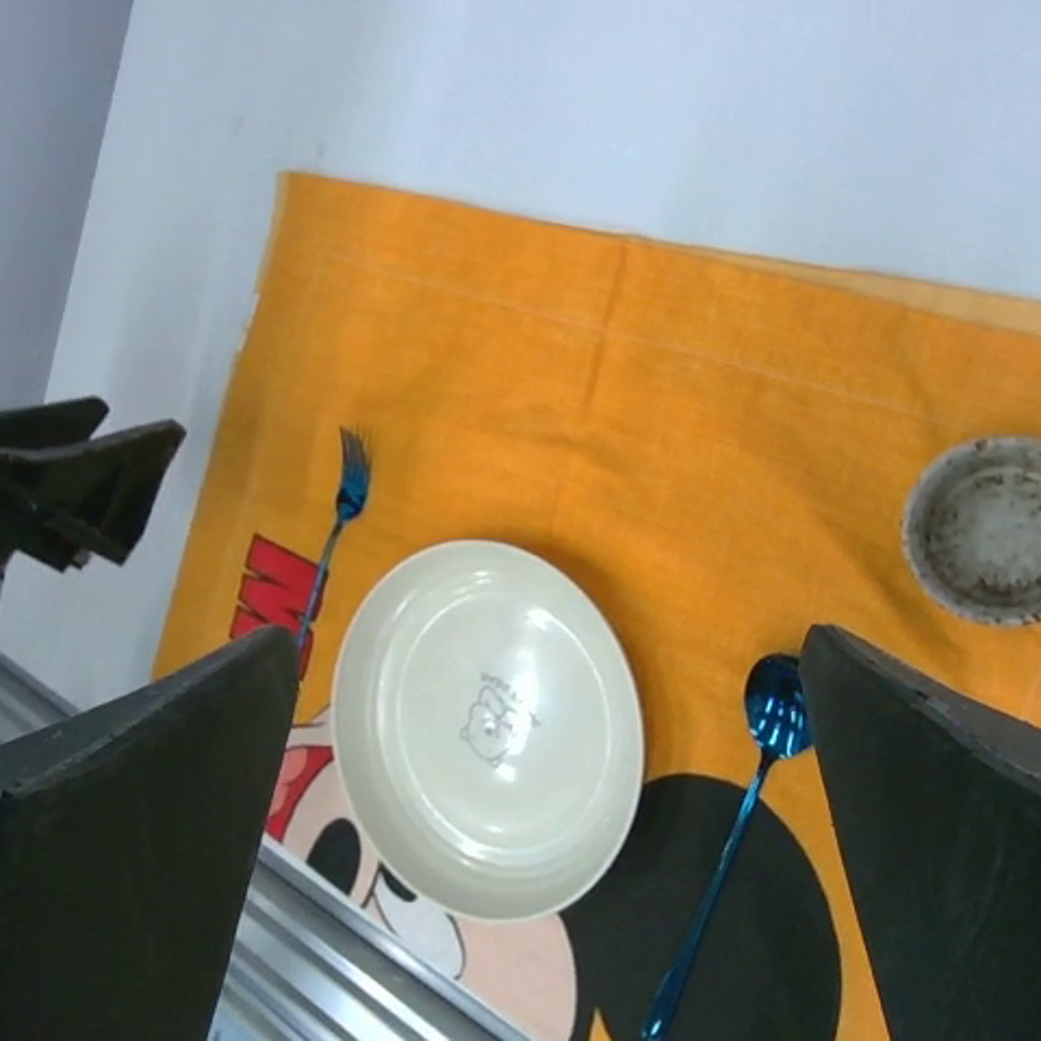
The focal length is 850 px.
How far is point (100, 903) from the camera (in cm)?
8.6
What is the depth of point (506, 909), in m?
0.435
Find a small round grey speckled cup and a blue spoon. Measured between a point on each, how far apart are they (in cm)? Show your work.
Small round grey speckled cup: pixel (1005, 528), depth ~ 34.6 cm
Blue spoon: pixel (775, 708), depth ~ 37.5 cm
Gap in the image plane ~ 11.8 cm
Depth gap = 37.5 - 34.6 = 2.9 cm
Distance = sqrt(gap in the image plane**2 + depth gap**2) = sqrt(11.8**2 + 2.9**2) = 12.2 cm
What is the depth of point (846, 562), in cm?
37.8
